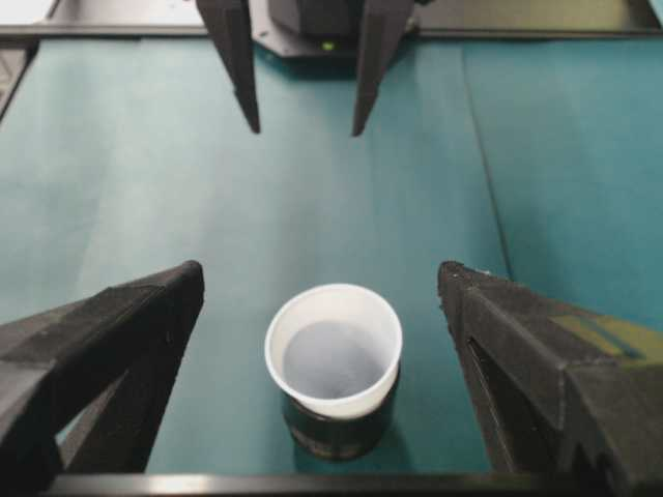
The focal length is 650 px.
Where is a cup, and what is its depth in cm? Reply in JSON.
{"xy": [335, 339], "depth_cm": 41.1}
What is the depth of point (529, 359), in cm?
7.7
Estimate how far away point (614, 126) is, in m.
0.63
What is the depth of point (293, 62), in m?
0.68
